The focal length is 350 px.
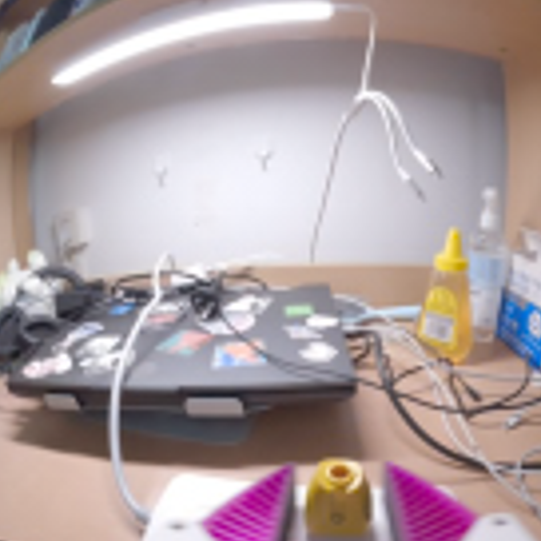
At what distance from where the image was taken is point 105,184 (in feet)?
2.275

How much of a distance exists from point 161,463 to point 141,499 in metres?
0.041

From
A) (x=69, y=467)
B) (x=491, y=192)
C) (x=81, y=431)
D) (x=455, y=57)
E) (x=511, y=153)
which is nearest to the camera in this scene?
(x=69, y=467)

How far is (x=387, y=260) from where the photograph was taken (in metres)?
0.662

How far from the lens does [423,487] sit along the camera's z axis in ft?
0.335

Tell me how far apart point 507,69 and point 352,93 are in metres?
0.295

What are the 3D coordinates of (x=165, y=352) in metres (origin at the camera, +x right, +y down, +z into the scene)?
(-0.099, 0.071, 0.306)

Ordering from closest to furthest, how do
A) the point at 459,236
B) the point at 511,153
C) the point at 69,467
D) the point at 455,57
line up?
the point at 69,467, the point at 459,236, the point at 511,153, the point at 455,57

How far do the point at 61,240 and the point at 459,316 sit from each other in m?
0.790

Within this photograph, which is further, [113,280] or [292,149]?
[292,149]

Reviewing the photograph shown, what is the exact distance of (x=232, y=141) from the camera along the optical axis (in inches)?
25.44

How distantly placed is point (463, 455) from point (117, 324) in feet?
1.255

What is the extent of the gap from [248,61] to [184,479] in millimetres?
688

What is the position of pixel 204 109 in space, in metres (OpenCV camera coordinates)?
(-0.141, -0.326, 0.636)

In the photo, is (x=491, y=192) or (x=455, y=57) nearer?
(x=491, y=192)

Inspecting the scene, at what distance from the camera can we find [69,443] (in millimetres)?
260

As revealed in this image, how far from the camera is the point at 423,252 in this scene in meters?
0.650

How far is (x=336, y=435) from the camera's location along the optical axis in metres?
0.259

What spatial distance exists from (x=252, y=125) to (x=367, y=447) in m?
0.589

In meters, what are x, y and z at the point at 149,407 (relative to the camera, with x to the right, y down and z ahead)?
(-0.100, 0.103, 0.250)

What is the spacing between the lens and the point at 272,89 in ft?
2.009

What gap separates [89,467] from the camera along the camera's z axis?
23.0 centimetres

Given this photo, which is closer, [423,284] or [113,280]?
[423,284]
